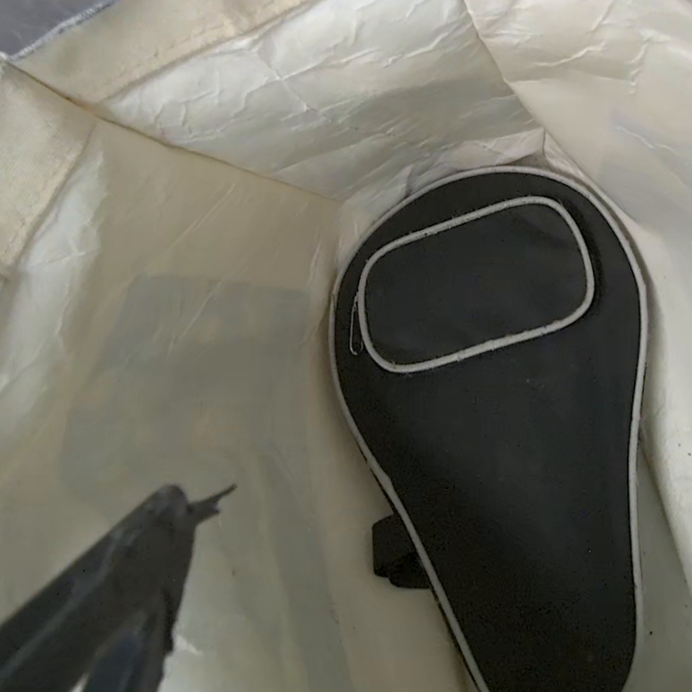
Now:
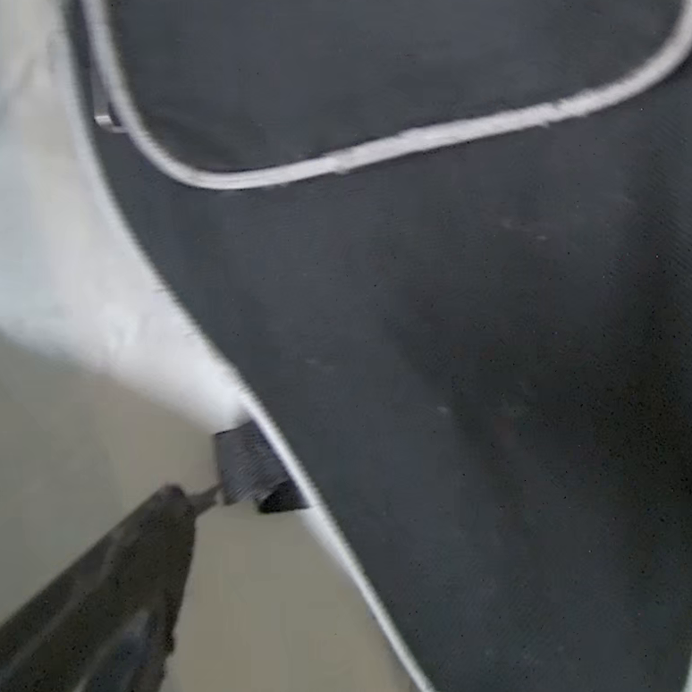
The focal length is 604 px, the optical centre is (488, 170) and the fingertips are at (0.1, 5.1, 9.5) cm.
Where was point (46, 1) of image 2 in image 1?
[328, 302]
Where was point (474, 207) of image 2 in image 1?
[511, 374]
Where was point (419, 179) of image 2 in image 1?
[487, 363]
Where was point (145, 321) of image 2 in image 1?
[340, 461]
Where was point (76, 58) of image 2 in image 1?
[337, 325]
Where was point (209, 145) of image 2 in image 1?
[399, 354]
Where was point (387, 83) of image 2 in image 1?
[474, 325]
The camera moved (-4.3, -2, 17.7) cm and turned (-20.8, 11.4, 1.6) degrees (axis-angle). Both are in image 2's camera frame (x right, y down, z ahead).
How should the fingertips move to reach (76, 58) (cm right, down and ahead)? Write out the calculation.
Same point in image 1: (337, 325)
Lens distortion: small
With the camera's turn undone = (337, 325) rotated by (20.8, -11.4, -1.6) degrees = (208, 111)
Shift in x = 208 - 76 = 132 px
Pixels from centre = 208 - 488 = -280 px
Depth = (focal length * move right - pixels from centre * move ahead) / shift = (604 * (-4.3) - (-280) * 17.7) / 132 = (-2597.2 - (-4956)) / 132 = 2358.8 / 132 = 17.9 cm
Right of the camera ~ -12.2 cm
Down from the camera ~ -3.1 cm
From the fingertips = (right, down, depth) - fingertips = (-12.2, -3.1, 17.9) - (0.1, 5.1, 9.5) = (-12.3, -8.2, 8.4) cm
Between the fingers? no
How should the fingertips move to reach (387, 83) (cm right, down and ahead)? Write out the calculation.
Same point in image 1: (474, 325)
Lens distortion: small, but non-square pixels can throw off triangulation
Depth ~ 15.2 cm
Right of the camera ~ -2.5 cm
Down from the camera ~ -2.0 cm
From the fingertips = (right, down, depth) - fingertips = (-2.5, -2.0, 15.2) - (0.1, 5.1, 9.5) = (-2.6, -7.1, 5.7) cm
Between the fingers? no
